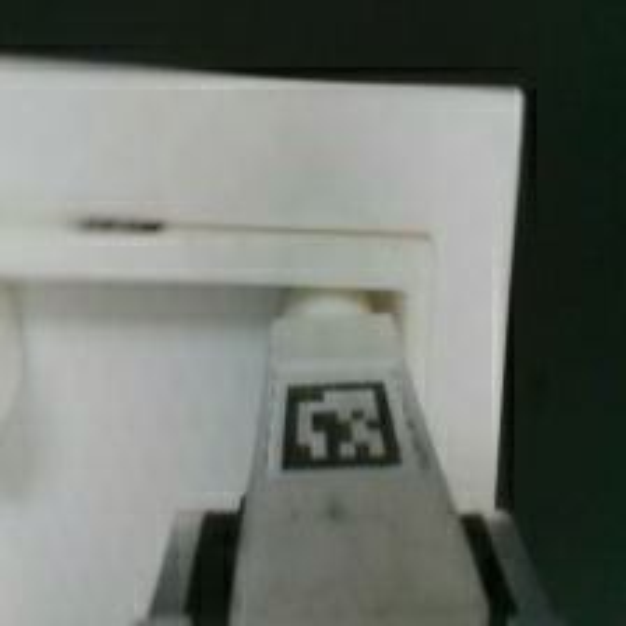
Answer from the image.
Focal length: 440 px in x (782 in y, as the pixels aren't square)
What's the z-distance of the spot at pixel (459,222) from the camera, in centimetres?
11.0
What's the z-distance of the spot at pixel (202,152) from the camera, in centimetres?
10.8
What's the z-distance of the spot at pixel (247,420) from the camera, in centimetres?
14.5
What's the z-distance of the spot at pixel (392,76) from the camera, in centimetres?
13.1
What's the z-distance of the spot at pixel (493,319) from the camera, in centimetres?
11.3
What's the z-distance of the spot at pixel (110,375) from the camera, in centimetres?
14.4
